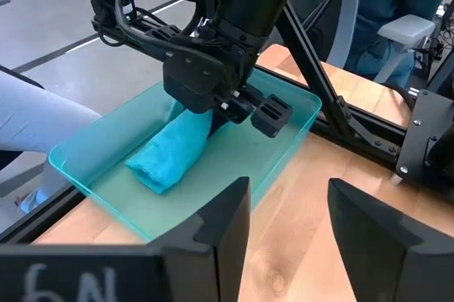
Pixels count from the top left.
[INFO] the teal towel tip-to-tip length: 0.116 m.
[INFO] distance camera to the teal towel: 0.310 m.
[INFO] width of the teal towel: 0.056 m.
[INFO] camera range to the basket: 0.365 m.
